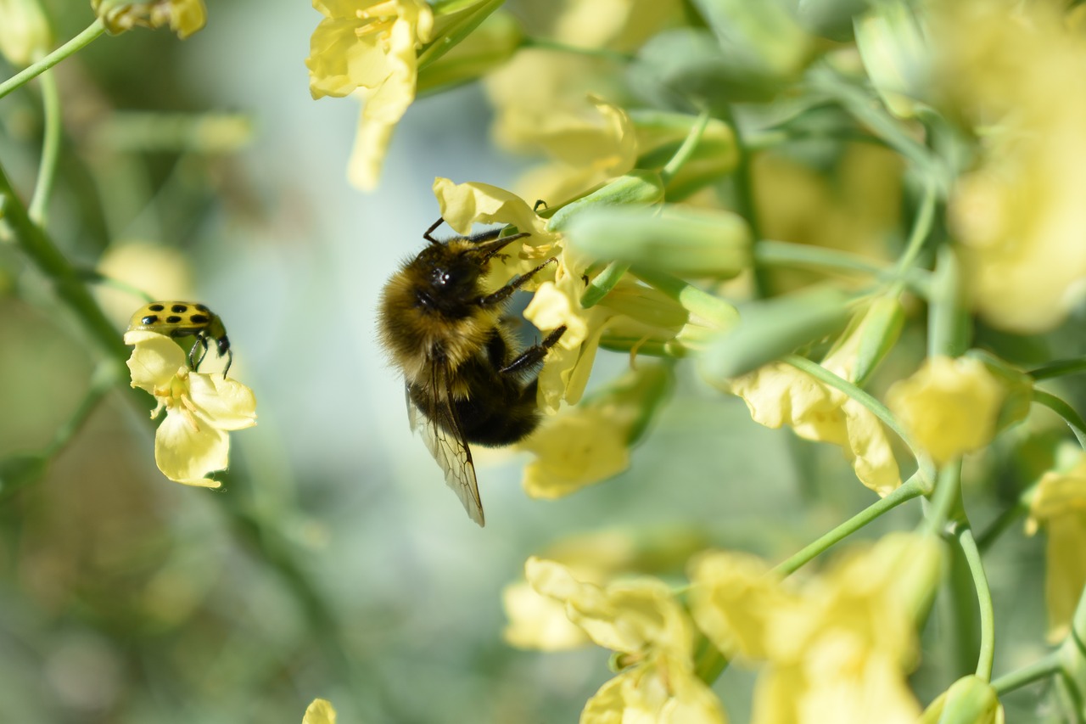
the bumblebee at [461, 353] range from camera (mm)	99
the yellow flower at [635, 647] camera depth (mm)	81
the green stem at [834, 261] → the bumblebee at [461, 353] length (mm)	23
